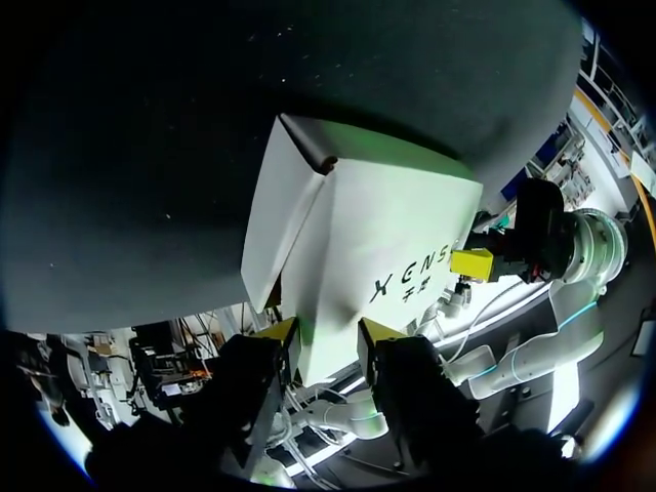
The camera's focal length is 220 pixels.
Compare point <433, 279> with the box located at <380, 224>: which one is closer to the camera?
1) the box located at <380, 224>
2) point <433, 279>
1)
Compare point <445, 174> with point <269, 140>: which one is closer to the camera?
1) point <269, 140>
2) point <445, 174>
1)
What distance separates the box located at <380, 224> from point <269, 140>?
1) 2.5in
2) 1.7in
1)
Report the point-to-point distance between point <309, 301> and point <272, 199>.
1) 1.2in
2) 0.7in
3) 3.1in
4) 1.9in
4)
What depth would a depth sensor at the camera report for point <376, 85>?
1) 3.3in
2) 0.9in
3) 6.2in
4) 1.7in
1)
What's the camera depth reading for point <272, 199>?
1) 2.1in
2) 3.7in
2)
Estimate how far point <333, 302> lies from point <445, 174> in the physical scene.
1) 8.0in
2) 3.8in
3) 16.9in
2)
